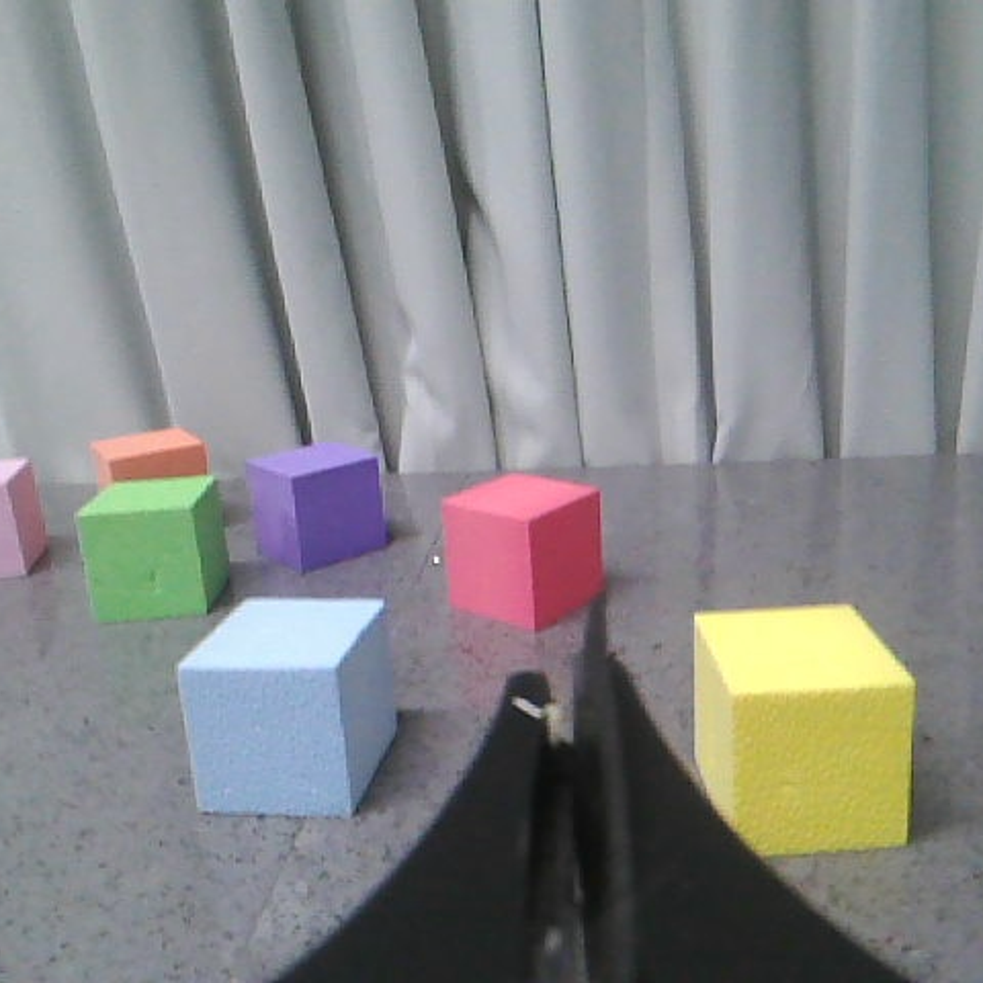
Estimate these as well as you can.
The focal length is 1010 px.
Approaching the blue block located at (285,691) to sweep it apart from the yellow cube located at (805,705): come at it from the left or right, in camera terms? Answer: right
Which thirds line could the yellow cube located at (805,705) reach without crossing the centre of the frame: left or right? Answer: right
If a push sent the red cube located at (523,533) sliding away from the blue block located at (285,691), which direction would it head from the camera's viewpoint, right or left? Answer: right
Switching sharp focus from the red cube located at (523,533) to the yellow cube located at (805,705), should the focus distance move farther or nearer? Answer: nearer
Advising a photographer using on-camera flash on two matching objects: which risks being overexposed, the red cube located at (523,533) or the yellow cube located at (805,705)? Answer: the yellow cube
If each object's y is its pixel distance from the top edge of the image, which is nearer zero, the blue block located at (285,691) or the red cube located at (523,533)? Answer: the red cube
